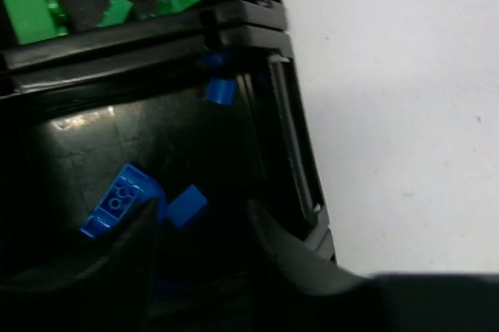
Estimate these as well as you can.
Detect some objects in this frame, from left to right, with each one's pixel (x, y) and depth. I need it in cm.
blue toy brick: [132, 185], 21.7 cm
blue toy brick: [190, 202], 23.4 cm
blue toy brick: [220, 90], 23.5 cm

